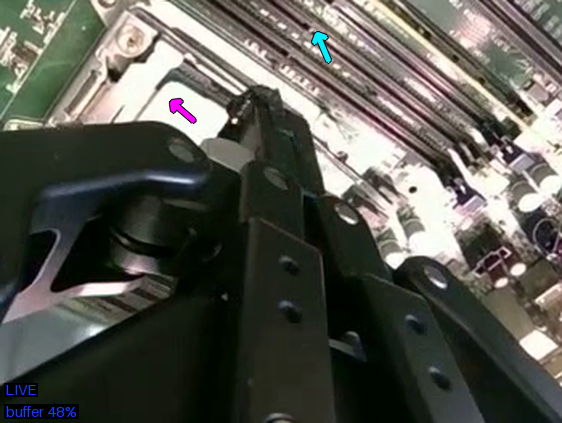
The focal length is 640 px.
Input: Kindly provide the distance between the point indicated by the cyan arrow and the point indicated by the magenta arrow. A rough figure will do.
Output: 5 centimeters
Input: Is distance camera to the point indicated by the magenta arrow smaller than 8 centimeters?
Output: No
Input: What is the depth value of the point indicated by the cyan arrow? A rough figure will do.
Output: Approximately 19 centimeters.
